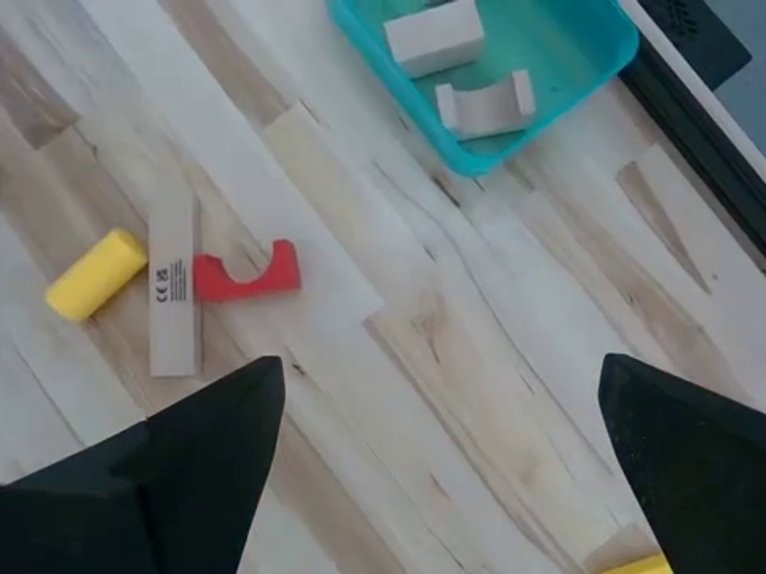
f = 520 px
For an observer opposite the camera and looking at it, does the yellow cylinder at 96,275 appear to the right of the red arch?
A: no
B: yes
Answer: B
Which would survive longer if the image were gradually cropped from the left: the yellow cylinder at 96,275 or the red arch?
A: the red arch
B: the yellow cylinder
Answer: A
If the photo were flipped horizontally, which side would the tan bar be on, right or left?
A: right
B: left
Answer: A
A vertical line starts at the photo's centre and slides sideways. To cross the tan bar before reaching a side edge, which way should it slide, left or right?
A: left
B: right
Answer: A
